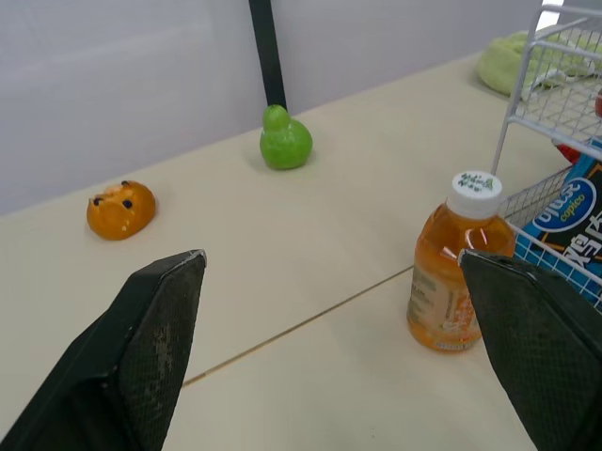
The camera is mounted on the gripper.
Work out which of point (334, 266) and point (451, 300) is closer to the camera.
Point (451, 300).
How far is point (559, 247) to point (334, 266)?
Roughly 19.8 centimeters in a straight line.
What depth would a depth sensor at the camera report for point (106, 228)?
Approximately 44.4 centimeters.
